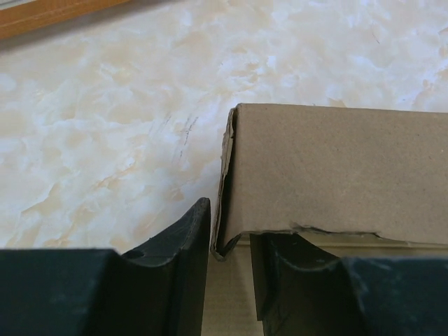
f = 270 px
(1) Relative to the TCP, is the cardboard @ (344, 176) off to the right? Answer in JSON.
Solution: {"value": true}
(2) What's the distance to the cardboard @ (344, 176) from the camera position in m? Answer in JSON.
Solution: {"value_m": 0.086}
